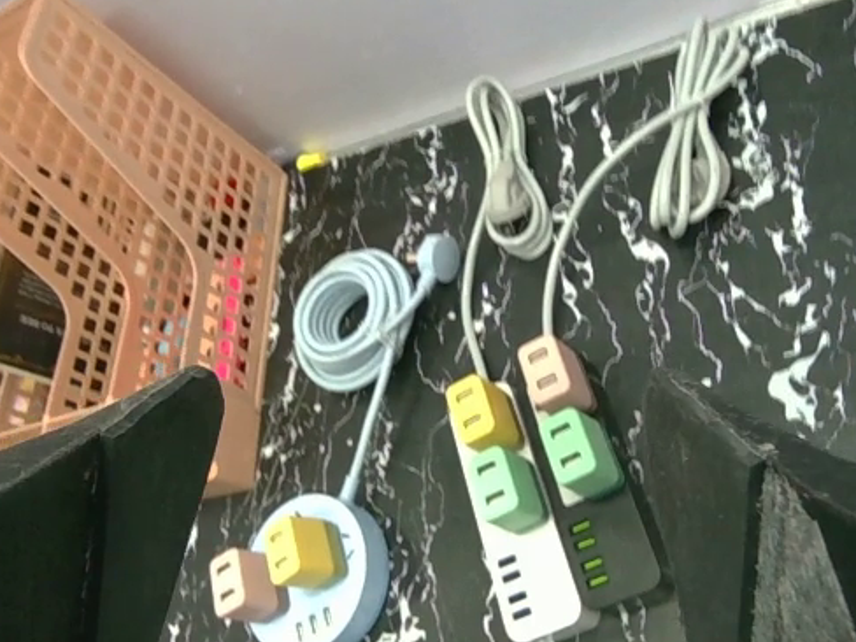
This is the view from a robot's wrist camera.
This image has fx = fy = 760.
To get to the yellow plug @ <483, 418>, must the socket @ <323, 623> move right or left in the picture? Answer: right
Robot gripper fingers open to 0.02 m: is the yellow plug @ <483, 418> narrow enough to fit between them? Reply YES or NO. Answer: NO.
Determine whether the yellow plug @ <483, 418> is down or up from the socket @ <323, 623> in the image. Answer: up
